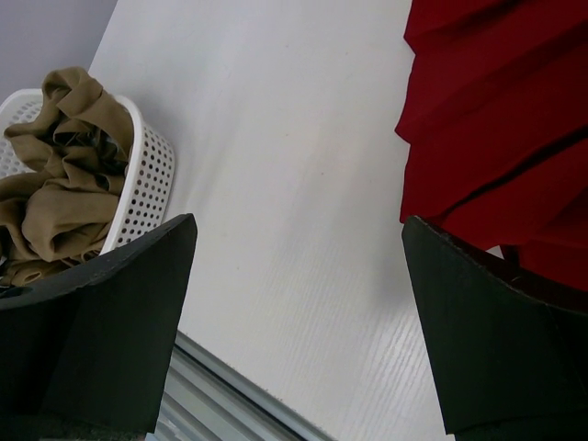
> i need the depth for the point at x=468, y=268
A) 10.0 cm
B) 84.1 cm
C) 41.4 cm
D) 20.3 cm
A)
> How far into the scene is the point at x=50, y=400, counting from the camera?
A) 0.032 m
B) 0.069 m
B)
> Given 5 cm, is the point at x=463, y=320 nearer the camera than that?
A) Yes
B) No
B)
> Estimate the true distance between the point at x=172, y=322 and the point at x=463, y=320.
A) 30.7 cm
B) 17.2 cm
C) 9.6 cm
C)
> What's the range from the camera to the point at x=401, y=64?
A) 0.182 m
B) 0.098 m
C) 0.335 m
C)
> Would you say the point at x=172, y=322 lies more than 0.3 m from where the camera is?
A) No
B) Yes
A)
